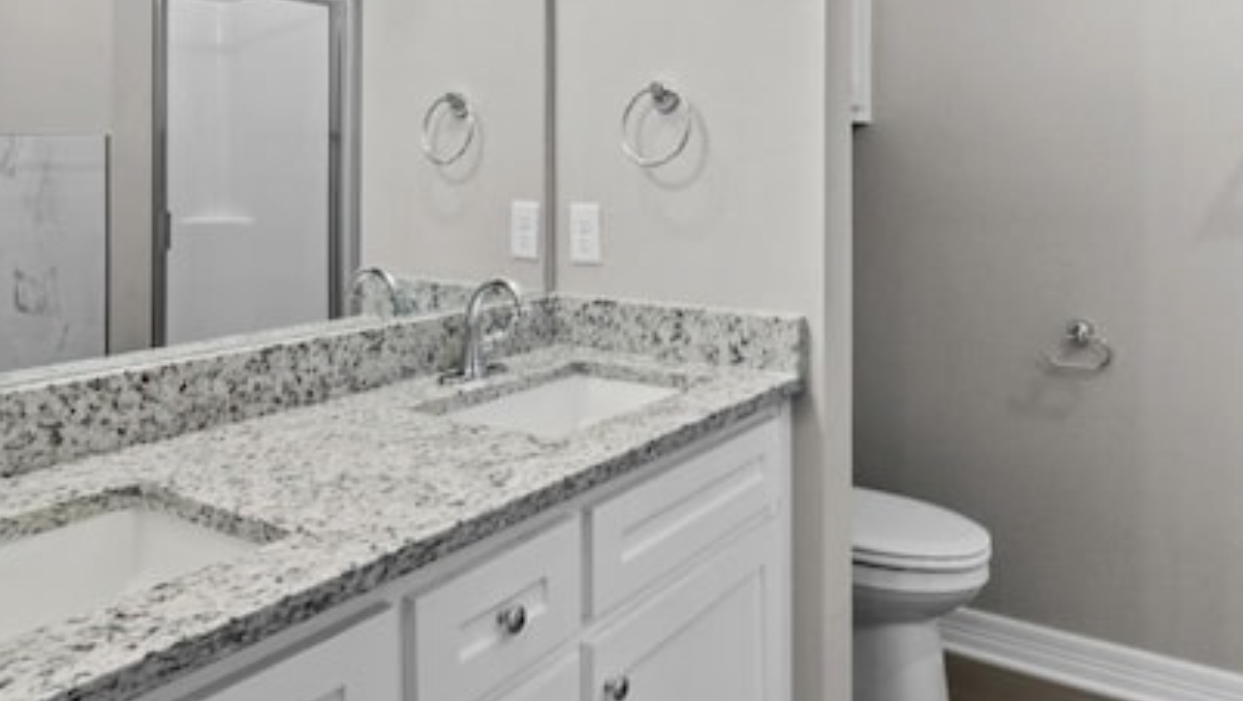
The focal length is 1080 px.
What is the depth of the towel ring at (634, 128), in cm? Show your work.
Endpoints: (657, 80), (657, 169)
Actual size ~ 16.7 cm
Size in the image = 169 - 80 = 89 px
Distance from the camera = focal length * actual size / size in the image = 1080 * 16.7 / 89 = 202.7 cm
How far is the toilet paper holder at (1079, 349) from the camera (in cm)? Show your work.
Endpoints: (1044, 358), (1114, 358)
Actual size ~ 16.8 cm
Size in the image = 1114 - 1044 = 70 px
Distance from the camera = focal length * actual size / size in the image = 1080 * 16.8 / 70 = 259.2 cm
